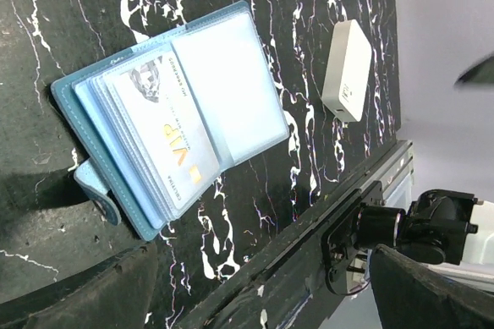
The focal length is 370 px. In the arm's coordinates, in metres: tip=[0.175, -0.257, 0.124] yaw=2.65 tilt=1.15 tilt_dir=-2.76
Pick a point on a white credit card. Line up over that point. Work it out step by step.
White credit card: at (150, 86)
Spot straight below the gripper: (104, 224)
Gap right in the picture ~ 0.021 m
Gap up in the picture ~ 0.081 m
Picture right, in the arm's axes = (cos(yaw), sin(yaw)) = (cos(2.65), sin(2.65)) = (-0.882, 0.472)
Picture up, in the arm's axes = (-sin(yaw), cos(yaw)) = (-0.472, -0.882)
Move = gap right * picture right + gap up * picture up = 0.021 * (-0.882, 0.472) + 0.081 * (-0.472, -0.882) = (-0.057, -0.062) m
Goal = tip + move = (0.175, -0.257) + (-0.057, -0.062) = (0.118, -0.319) m
Length of the move = sqrt((-0.057)**2 + (-0.062)**2) = 0.084 m
Lined up to begin with (within 0.02 m)? 0.084 >= 0.02, so no
